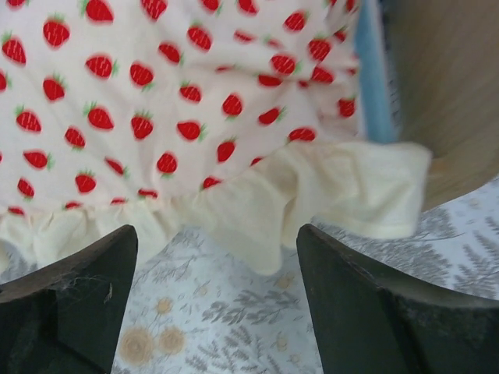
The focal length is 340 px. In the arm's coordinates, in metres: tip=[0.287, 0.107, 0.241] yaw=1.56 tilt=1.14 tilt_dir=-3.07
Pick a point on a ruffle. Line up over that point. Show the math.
Ruffle: pixel (352, 183)
Going straight down, the gripper lands at: (245, 251)
Error right in the picture ≈ 0.077 m
Error up in the picture ≈ 0.041 m
Picture right, in the arm's axes = (cos(yaw), sin(yaw)) = (cos(1.56), sin(1.56)) = (0.011, 1.000)
Picture up, in the arm's axes = (-sin(yaw), cos(yaw)) = (-1.000, 0.011)
Move = error right × picture right + error up × picture up = 0.077 × (0.011, 1.000) + 0.041 × (-1.000, 0.011) = (-0.040, 0.077) m
New position = tip + move = (0.287, 0.107) + (-0.040, 0.077) = (0.247, 0.184) m
Distance to move = √((-0.040)² + 0.077²) = 0.087 m
Lined up before the move (within 0.02 m)? 0.087 ≥ 0.02, so no
